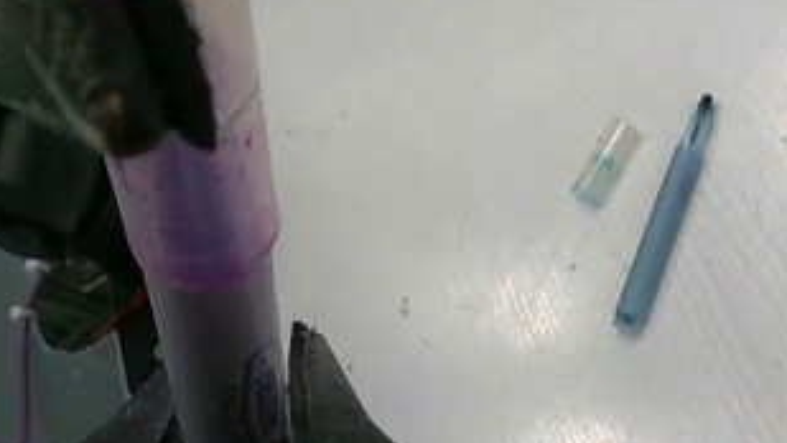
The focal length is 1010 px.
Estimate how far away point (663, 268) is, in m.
0.414
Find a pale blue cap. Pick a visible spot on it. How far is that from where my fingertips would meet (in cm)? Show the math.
Where the fingertips would meet: at (254, 350), depth ≈ 14.9 cm
Pale blue cap: at (607, 159), depth ≈ 44.4 cm
Forward = object depth - fingertip depth = 44.4 - 14.9 = 29.5 cm
Right of the fingertips ≈ 14.6 cm
Down from the fingertips ≈ -4.8 cm
Distance = sqrt(forward^2 + right^2 + down^2) = sqrt(29.5^2 + 14.6^2 + (-4.8)^2) = 33.3 cm
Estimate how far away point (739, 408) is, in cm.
38.1
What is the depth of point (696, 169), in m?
0.418
